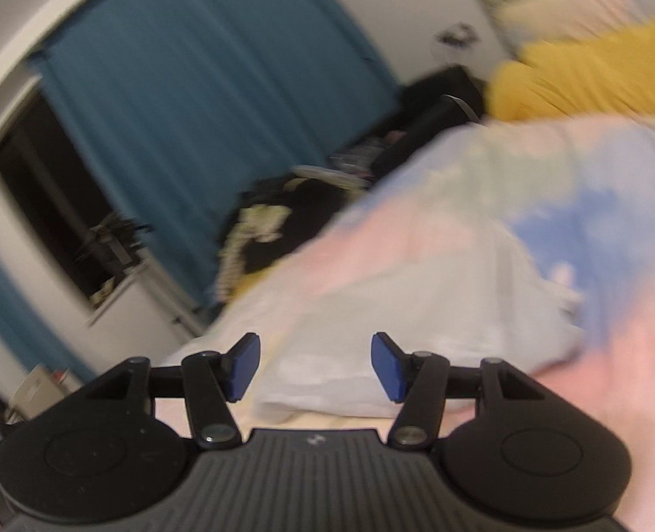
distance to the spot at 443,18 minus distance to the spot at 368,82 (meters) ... -0.6
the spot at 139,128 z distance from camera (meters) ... 1.4
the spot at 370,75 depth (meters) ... 1.7
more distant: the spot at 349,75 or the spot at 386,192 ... spot at 349,75
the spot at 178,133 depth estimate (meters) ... 1.5
